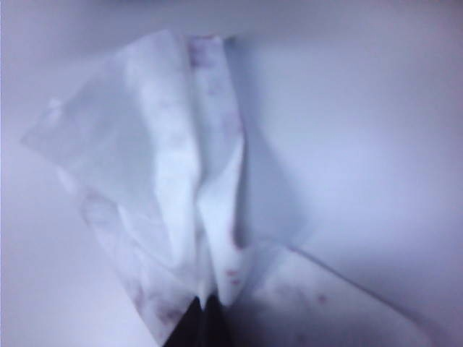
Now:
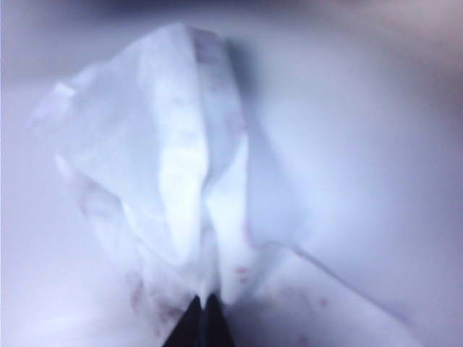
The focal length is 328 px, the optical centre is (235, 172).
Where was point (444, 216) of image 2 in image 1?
out of view
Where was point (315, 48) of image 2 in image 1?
[357, 14]
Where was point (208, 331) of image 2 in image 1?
on the gripper
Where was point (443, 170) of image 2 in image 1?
out of view
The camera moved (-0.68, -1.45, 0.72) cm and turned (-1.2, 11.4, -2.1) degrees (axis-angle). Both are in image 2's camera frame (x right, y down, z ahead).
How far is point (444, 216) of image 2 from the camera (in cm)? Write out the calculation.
In image 1: out of view, so can't triangulate
Estimated depth ≈ 10.2 cm
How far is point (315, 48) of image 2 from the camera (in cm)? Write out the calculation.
In image 1: (357, 14)
Lens distortion: small
Without the rotation = (357, 14) rotated by (1.2, -11.4, 2.1) degrees = (293, 17)
Shift in y = 17 - 48 = -31 px
Pixels from centre = 17 - 172 = -155 px
Depth = (focal length · move down - pixels from centre · move ahead) / shift = (328 · (-1.45) - (-155) · 0.72) / (-31) = (-475.6 - (-111.6)) / (-31) = -364 / (-31) = 11.7 cm
